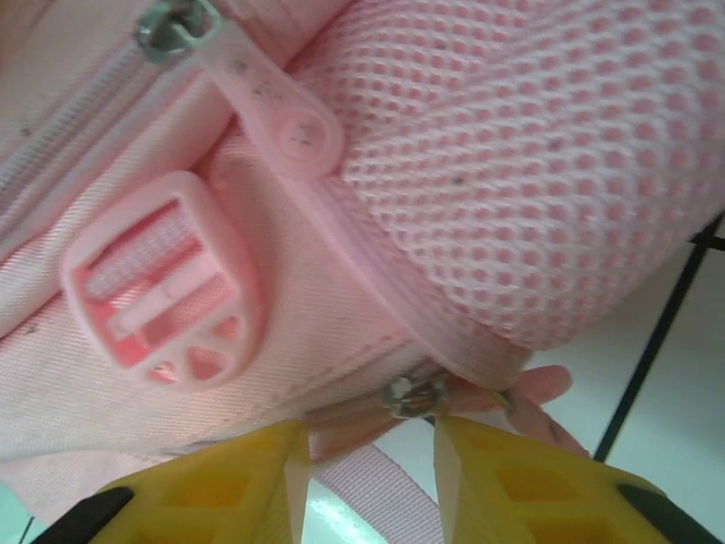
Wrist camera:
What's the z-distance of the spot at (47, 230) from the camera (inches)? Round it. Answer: 3 inches
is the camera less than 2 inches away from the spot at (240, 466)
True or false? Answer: false
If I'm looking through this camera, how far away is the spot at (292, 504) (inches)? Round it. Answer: 3 inches
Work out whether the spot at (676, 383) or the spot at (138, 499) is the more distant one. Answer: the spot at (676, 383)
